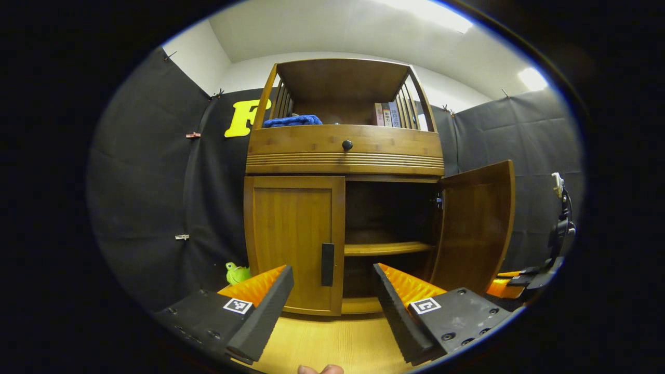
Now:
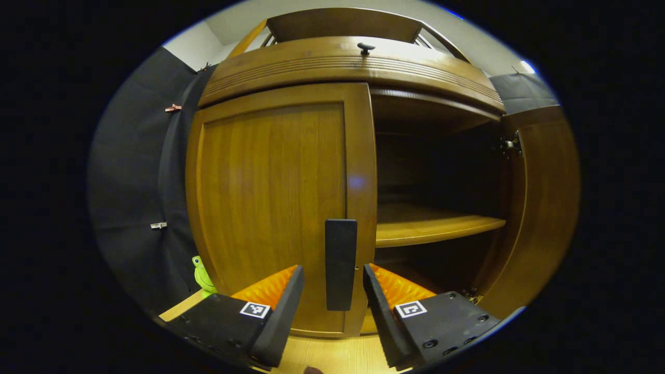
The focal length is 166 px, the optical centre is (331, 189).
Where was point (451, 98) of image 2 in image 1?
[399, 176]
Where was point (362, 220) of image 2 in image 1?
[337, 244]
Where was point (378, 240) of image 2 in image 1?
[346, 252]
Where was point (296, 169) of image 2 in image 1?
[309, 221]
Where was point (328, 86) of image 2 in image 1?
[325, 178]
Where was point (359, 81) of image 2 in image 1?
[340, 175]
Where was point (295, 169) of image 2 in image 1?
[309, 221]
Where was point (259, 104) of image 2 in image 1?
[289, 185]
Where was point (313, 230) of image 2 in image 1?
[316, 248]
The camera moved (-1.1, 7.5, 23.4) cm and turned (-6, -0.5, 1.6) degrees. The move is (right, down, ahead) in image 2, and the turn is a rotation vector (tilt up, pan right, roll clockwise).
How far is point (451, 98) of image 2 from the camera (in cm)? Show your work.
Same point in image 1: (399, 176)
Lens distortion: too large to triangulate
Depth by eye ≈ 16.9 cm
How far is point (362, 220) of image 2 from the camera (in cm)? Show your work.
Same point in image 1: (337, 244)
Lens distortion: too large to triangulate
Depth by eye ≈ 18.4 cm
